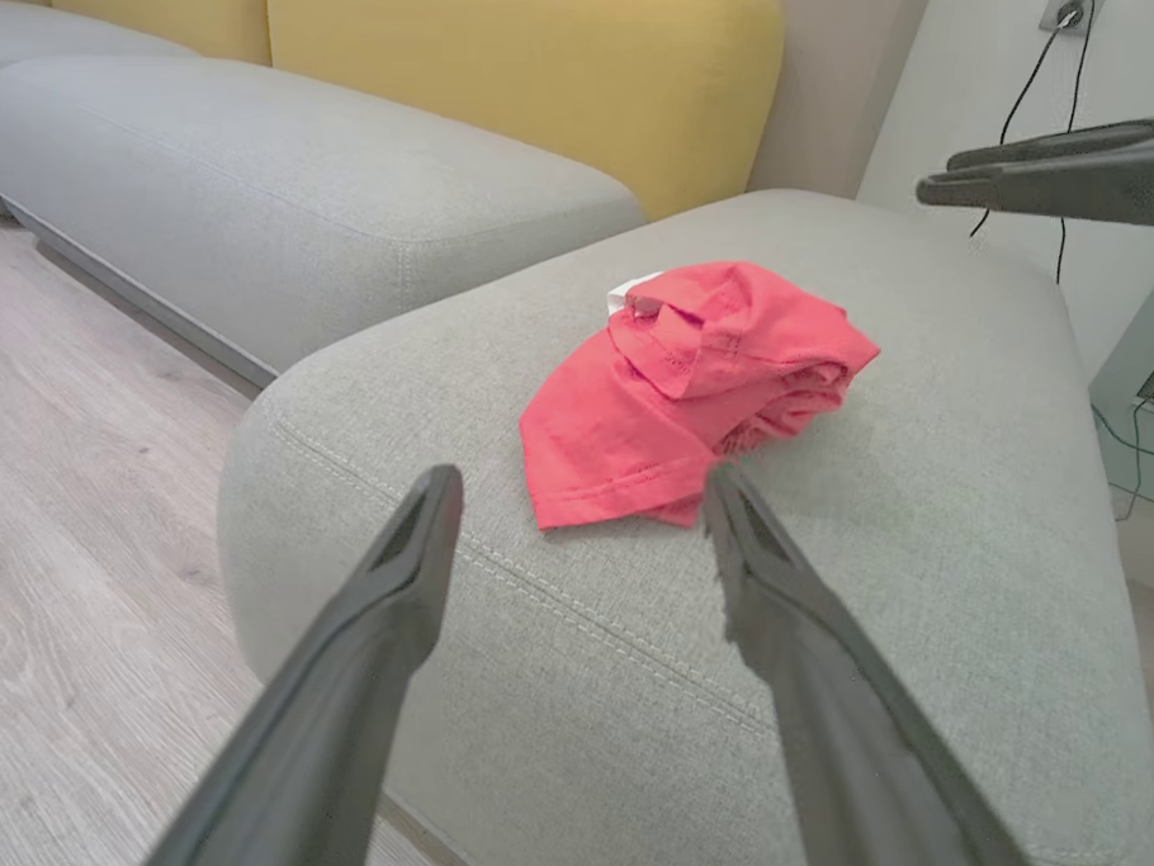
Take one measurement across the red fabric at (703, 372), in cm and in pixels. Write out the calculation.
Physical size: about 17.9 cm
Opposite edges: (534, 509), (804, 292)
Size in the image = sqrt((804 - 534)^2 + (509 - 292)^2) = 346 px
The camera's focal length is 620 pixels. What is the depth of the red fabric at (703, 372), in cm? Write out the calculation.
Distance = focal length * physical size / size in the image = 620 * 17.9 / 346 = 32.1 cm
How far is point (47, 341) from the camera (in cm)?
95.4
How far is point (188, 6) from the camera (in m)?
1.52
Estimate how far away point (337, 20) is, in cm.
131.7
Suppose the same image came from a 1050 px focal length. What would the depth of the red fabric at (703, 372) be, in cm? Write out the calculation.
Distance = focal length * physical size / size in the image = 1050 * 17.9 / 346 = 54.3 cm
